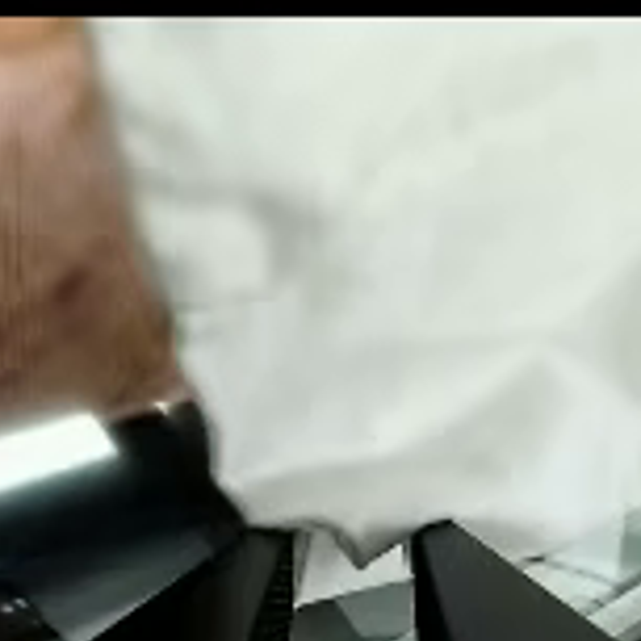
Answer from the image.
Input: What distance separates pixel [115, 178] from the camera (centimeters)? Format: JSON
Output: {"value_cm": 11.5}
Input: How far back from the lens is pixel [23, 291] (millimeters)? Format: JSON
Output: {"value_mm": 116}
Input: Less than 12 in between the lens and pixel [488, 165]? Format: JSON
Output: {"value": true}
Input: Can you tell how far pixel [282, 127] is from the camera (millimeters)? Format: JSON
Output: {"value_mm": 125}
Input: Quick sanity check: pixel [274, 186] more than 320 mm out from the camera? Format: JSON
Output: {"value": false}
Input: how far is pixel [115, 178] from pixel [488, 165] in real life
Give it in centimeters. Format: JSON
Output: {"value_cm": 6.3}
